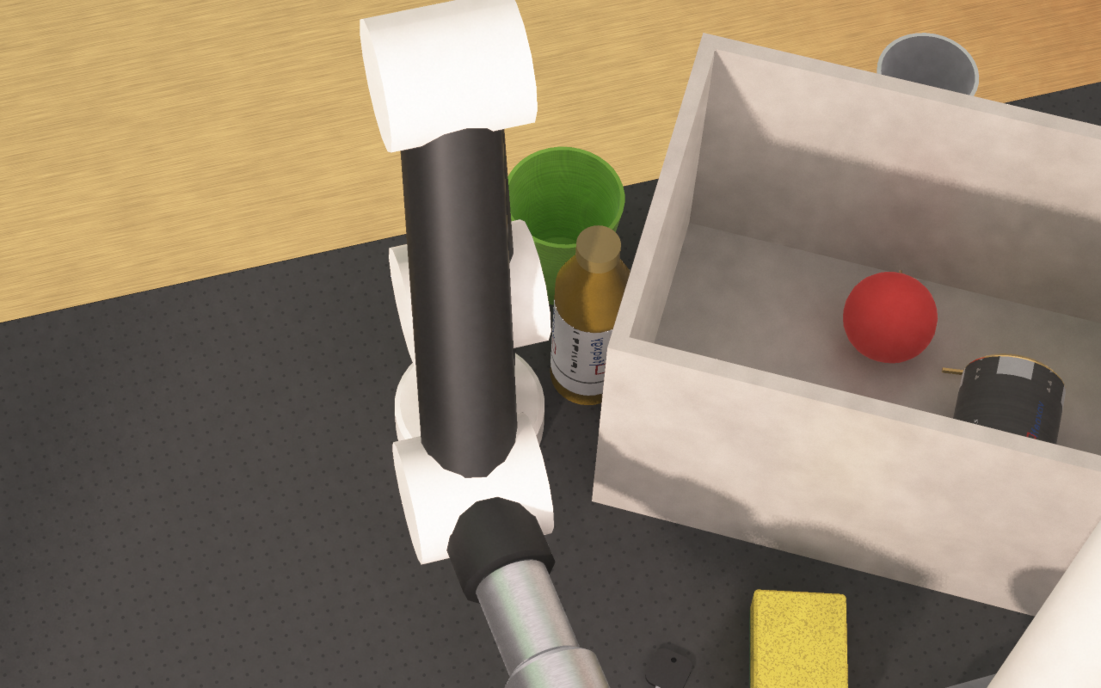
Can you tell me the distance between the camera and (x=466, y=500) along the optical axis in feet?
4.697

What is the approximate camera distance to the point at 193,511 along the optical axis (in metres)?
1.585

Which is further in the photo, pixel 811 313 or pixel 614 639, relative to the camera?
pixel 811 313

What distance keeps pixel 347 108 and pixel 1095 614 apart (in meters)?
1.738

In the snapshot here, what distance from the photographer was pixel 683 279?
1.690 meters

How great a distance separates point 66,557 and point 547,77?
135.6 centimetres

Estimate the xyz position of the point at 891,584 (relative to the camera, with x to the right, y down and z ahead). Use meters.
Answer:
(0.240, 0.169, 1.573)

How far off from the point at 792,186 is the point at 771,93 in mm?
107

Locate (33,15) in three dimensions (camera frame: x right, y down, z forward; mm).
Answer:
(-650, -414, 2814)

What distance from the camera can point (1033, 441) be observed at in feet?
4.538

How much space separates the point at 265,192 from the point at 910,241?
3.950 feet

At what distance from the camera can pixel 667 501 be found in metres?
1.567

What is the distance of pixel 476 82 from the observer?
130.2 centimetres

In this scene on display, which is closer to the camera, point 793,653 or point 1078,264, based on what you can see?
point 793,653

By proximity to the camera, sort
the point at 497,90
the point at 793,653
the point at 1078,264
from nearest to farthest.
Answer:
the point at 497,90 < the point at 793,653 < the point at 1078,264

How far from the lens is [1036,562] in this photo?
1495mm

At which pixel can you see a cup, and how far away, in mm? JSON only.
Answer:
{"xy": [563, 202], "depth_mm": 1673}

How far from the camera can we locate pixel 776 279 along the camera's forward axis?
1692 millimetres
